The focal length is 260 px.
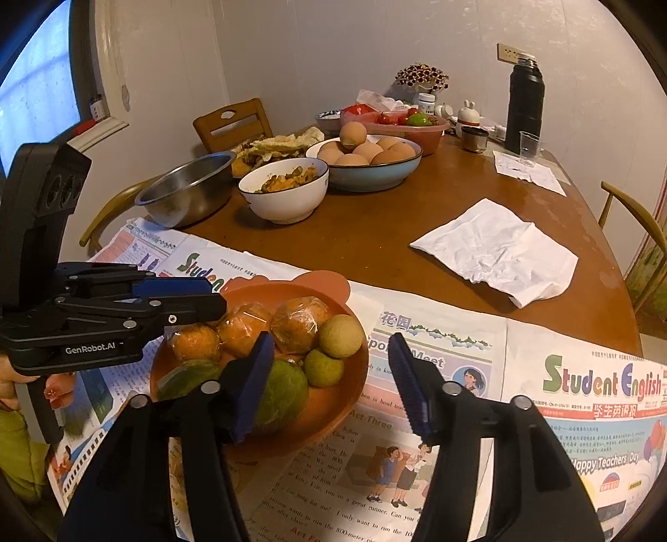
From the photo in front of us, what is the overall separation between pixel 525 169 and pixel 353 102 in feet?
2.61

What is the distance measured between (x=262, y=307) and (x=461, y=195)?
12.58 inches

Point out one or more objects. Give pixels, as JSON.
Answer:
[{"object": "window", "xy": [33, 96]}]

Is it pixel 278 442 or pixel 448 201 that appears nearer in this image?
pixel 278 442

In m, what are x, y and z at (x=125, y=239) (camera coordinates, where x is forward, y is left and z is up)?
(0.368, 0.390, 0.068)

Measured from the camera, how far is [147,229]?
14.56 inches

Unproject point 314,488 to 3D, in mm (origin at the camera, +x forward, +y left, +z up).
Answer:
(110, 10, -124)

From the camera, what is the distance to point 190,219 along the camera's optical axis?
0.34 metres

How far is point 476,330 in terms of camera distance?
0.17 m

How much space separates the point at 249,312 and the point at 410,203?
25.7 centimetres

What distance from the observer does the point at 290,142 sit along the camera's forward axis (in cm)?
44.2

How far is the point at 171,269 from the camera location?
26.9 centimetres

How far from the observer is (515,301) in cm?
17.1

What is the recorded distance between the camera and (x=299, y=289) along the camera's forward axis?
0.19m

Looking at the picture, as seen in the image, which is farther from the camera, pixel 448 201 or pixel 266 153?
pixel 266 153

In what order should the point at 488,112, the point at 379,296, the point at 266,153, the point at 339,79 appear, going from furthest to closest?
1. the point at 339,79
2. the point at 488,112
3. the point at 266,153
4. the point at 379,296

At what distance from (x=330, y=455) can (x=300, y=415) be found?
0.03 meters

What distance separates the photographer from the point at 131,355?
8.9 cm
